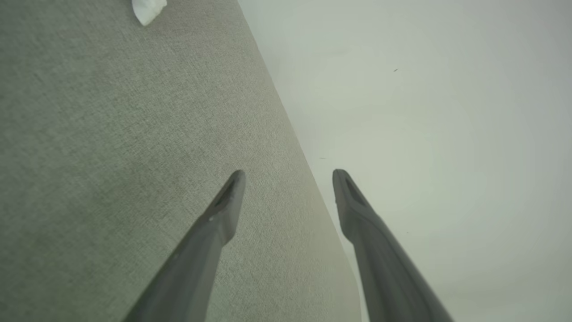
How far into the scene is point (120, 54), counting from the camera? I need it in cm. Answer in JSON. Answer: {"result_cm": 13.4}
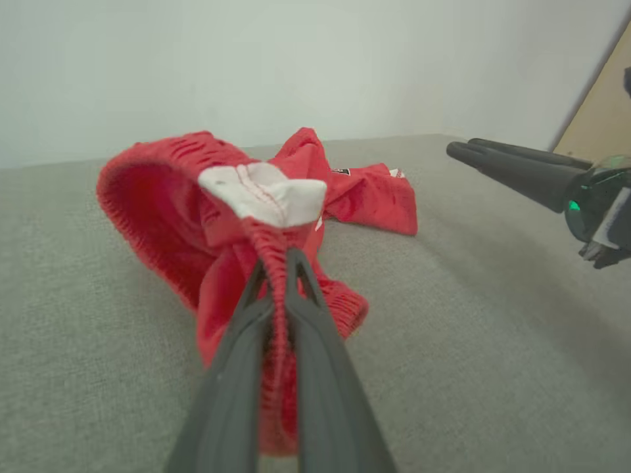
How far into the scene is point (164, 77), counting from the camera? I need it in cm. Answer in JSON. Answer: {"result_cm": 46.7}
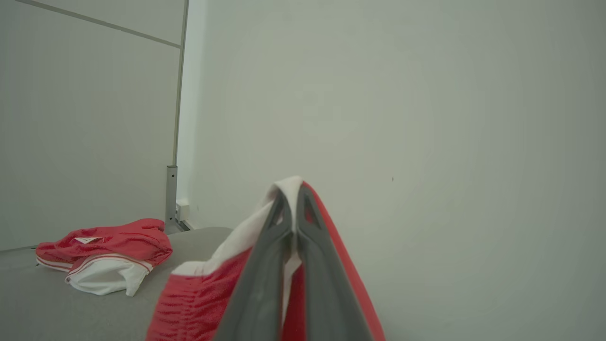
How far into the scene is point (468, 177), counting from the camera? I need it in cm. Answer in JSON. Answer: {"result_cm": 43.3}
